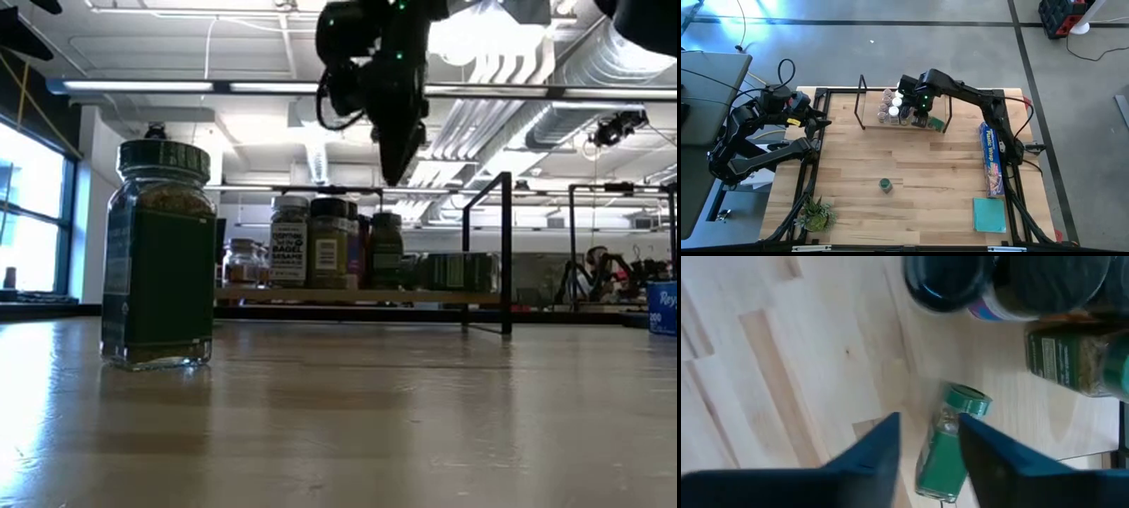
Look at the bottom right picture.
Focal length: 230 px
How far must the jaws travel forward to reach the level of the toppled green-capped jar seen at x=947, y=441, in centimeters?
7.2 centimeters
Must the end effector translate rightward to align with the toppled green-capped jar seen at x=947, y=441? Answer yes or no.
yes
